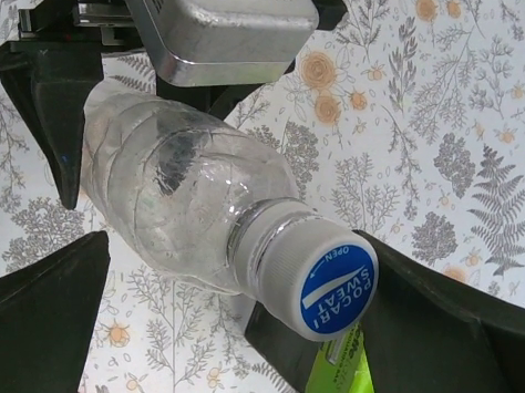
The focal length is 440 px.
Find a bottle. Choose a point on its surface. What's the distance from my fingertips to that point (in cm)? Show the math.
Where the fingertips would meet: at (226, 241), depth ~ 14.9 cm
Bottle: at (197, 196), depth ~ 13.5 cm
Forward = object depth - fingertip depth = 13.5 - 14.9 = -1.4 cm
Right of the fingertips ~ -0.9 cm
Down from the fingertips ~ -1.6 cm
Straight-line distance = sqrt(forward**2 + right**2 + down**2) = sqrt((-1.4)**2 + (-0.9)**2 + (-1.6)**2) = 2.3 cm
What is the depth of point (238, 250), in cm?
12.2
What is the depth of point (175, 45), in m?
0.10
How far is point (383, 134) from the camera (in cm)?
47.3
